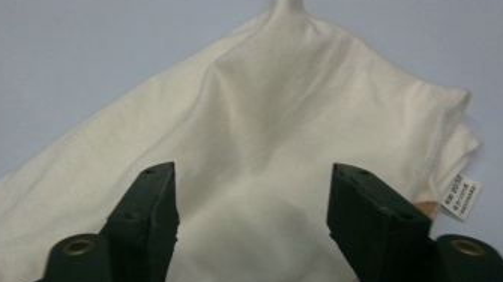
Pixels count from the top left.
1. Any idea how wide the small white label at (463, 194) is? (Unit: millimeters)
11 mm
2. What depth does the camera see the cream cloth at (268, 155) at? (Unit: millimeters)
153 mm
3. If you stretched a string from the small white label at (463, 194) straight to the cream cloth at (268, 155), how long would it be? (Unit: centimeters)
8.5 cm
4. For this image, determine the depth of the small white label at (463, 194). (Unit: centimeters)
13.9 cm
